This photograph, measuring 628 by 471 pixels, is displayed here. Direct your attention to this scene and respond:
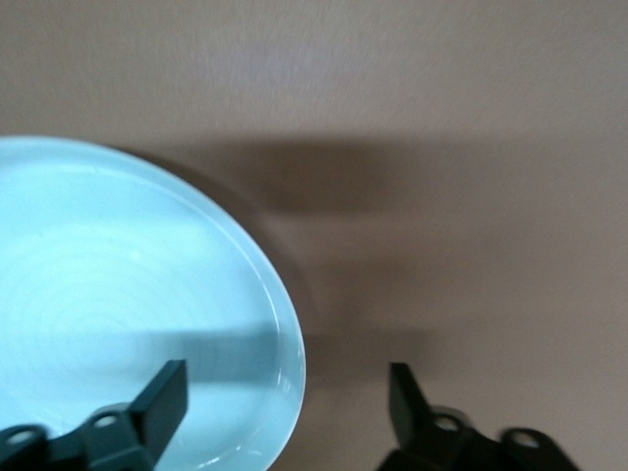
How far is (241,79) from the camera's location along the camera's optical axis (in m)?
0.14

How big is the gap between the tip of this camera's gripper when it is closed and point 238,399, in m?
0.04

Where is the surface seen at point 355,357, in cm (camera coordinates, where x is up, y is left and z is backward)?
(-5.7, -1.8, -17.8)

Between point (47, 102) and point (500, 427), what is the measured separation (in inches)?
9.82

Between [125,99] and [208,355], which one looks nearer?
[125,99]

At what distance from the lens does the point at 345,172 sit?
0.15 m

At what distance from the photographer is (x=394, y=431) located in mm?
138

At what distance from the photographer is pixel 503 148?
5.89 inches

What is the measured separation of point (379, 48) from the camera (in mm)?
138

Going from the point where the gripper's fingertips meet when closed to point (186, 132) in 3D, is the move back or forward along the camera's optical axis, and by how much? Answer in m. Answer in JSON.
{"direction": "back", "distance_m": 0.018}

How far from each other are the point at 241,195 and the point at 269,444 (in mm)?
119

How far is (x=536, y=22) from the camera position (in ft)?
0.45

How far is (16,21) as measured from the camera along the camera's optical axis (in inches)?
5.24

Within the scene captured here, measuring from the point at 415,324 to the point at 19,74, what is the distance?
18.7 cm

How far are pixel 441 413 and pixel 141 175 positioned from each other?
0.444 feet

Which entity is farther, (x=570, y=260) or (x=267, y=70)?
(x=570, y=260)

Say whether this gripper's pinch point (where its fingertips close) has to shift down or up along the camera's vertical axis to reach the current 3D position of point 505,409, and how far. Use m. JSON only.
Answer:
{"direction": "down", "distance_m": 0.027}

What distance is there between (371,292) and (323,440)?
8.5 cm

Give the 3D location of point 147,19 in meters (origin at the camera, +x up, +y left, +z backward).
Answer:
(0.077, 0.060, -0.133)

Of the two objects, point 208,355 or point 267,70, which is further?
point 208,355

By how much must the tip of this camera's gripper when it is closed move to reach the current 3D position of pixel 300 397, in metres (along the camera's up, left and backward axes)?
(-0.013, -0.004, -0.008)

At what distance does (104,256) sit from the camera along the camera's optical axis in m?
0.16

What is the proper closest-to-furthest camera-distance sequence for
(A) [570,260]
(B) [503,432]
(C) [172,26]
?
(B) [503,432] → (C) [172,26] → (A) [570,260]

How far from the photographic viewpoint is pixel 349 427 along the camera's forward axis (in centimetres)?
19.0

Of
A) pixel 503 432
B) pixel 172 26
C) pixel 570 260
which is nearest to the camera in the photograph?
pixel 503 432

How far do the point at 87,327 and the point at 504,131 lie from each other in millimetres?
195

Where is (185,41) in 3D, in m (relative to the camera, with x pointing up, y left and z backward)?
(0.071, 0.047, -0.136)
